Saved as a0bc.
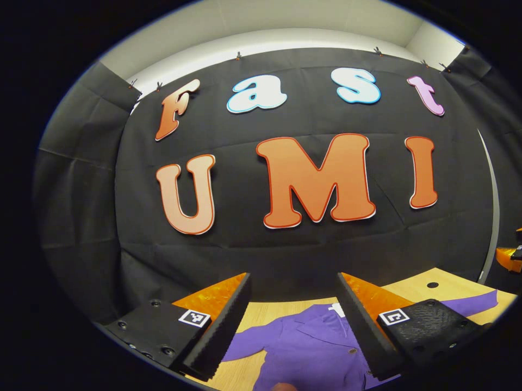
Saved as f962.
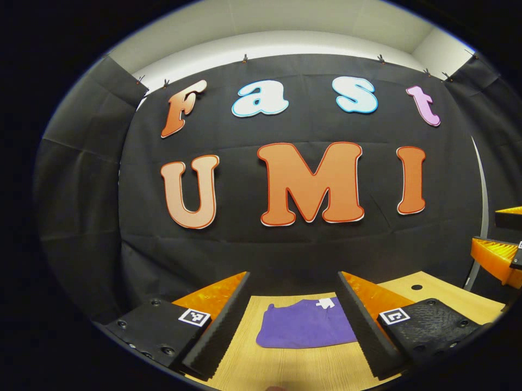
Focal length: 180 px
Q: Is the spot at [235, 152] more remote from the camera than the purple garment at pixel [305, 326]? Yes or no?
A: Yes.
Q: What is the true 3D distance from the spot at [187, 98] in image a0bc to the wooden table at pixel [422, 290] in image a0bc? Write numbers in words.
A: One hundred thirty-seven centimetres.
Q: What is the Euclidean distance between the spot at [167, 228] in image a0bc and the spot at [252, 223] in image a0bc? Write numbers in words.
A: Forty centimetres.
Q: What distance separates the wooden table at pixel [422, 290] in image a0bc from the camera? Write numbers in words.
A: Thirty-four centimetres.
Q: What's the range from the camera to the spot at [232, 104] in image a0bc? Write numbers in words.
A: Fifty-nine centimetres.
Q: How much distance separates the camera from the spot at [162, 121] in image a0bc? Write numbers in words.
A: Sixty-eight centimetres.
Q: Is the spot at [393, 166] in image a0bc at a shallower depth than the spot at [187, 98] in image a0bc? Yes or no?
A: Yes.
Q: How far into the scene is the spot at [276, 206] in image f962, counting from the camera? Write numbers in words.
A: Sixty centimetres.
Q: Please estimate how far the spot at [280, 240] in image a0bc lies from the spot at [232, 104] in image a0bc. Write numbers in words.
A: Sixty centimetres.
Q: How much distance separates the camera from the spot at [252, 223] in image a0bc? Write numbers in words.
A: Fifty-eight centimetres.
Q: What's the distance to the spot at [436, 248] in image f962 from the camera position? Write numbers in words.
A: Forty-seven centimetres.
